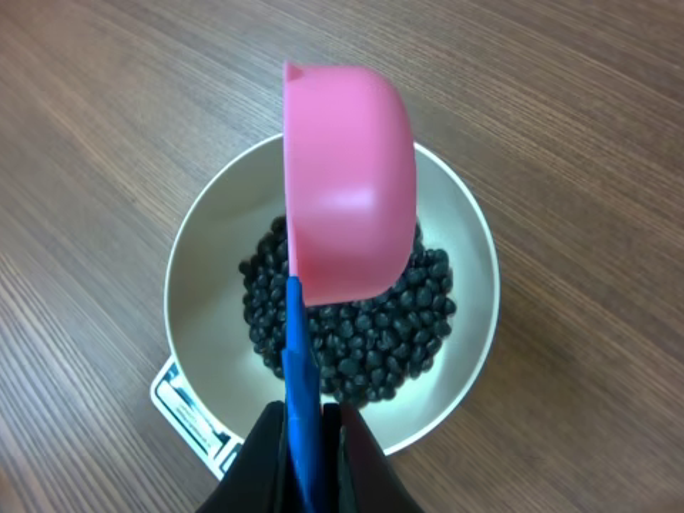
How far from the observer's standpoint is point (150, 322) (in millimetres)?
359

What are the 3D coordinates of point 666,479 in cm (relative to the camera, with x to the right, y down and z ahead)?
(17.6, 12.2, 26.1)

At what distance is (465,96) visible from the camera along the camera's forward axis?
336 mm

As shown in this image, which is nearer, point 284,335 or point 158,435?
point 284,335

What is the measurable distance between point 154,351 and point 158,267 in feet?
0.221

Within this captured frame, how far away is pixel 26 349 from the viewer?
38.4 cm

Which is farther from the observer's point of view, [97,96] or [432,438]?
[97,96]

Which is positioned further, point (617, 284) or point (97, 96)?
point (97, 96)

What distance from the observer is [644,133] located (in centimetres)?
30.1

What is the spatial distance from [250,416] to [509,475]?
0.523 ft

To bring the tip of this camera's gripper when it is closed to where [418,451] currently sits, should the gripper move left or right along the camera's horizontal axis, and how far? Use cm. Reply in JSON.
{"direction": "right", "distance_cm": 5.3}

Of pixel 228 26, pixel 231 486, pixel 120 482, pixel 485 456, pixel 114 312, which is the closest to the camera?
pixel 231 486

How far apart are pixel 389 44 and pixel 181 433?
0.328 m

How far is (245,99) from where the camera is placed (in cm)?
38.2

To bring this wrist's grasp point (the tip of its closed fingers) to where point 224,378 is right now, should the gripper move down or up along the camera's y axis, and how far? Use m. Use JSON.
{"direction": "down", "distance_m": 0.033}

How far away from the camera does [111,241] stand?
1.262 feet

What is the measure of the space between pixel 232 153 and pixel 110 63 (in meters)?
0.178

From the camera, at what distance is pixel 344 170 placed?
10.6 centimetres

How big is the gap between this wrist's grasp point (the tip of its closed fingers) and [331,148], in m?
0.061

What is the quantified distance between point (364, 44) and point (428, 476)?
1.033 ft

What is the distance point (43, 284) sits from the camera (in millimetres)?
394

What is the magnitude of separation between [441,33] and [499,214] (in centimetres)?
14.9

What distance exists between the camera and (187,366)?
0.771 feet

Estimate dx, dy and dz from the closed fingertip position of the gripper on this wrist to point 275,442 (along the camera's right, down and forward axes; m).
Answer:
(-0.005, -0.005, -0.022)

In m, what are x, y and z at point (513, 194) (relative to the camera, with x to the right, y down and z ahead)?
(0.113, -0.041, 0.313)

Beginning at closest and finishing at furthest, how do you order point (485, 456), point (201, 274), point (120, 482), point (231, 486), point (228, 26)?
1. point (231, 486)
2. point (201, 274)
3. point (485, 456)
4. point (120, 482)
5. point (228, 26)

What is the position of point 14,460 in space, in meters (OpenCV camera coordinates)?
(-0.271, 0.170, 0.364)
